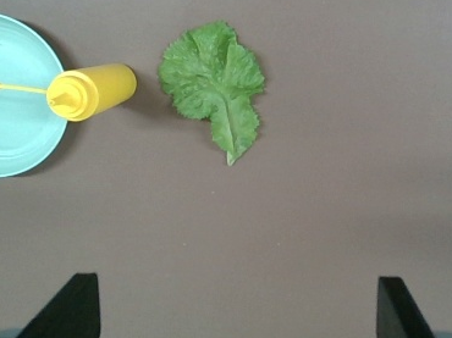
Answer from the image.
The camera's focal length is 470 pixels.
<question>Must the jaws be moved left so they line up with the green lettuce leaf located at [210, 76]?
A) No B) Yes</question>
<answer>B</answer>
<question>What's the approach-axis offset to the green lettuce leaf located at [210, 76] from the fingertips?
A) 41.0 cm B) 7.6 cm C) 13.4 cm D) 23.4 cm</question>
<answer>A</answer>
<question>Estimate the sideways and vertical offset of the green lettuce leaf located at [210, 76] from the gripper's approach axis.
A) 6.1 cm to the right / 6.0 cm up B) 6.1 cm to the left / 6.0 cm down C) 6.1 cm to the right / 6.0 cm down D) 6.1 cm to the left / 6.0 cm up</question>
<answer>D</answer>
